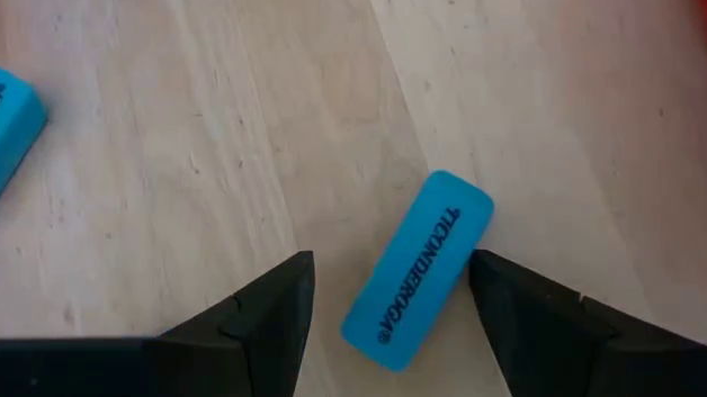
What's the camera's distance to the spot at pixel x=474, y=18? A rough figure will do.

Around 5 inches.

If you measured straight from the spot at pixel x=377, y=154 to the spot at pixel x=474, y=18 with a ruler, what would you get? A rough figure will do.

Around 2 inches.

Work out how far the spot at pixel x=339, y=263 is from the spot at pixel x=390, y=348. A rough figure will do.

Around 1 inch.

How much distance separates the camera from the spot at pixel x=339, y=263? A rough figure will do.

Around 4 inches.

